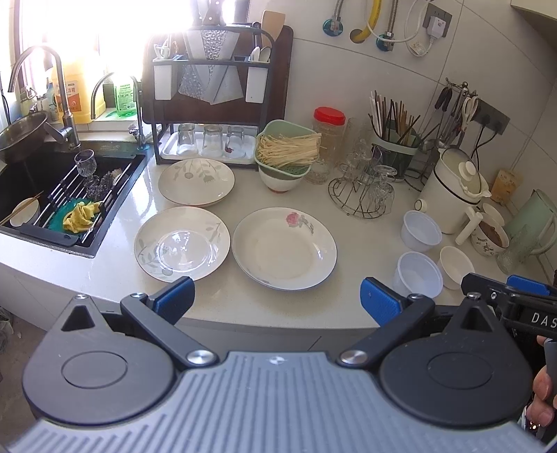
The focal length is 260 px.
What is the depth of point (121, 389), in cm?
4.1
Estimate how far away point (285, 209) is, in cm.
56.2
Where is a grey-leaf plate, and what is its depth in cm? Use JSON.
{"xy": [183, 244], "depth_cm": 48.7}
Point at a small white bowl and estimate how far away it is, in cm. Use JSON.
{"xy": [455, 267], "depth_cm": 54.8}
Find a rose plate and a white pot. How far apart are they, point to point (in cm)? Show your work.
Rose plate: at (284, 249), depth ≈ 52.1 cm
White pot: at (453, 192), depth ≈ 56.7 cm
Difference across the image ≈ 46.4 cm
Depth difference = 56.7 − 52.1 = 4.6 cm
Distance = √(difference across the image² + depth difference²) = √(46.4² + 4.6²) = 46.6 cm
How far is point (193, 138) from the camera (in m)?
0.702
